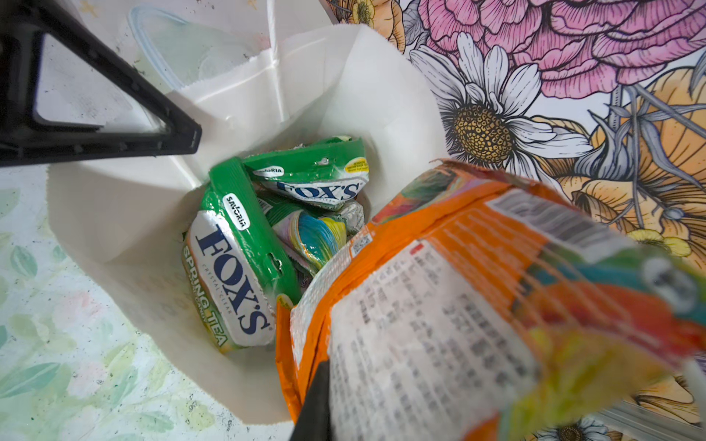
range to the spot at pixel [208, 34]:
15 in
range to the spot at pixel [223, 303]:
7 in
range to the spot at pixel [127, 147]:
4 in
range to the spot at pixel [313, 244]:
8 in
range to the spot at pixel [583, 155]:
12 in
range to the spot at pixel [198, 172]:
6 in
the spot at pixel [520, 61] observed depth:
12 in
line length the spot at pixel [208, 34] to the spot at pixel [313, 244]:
16 in
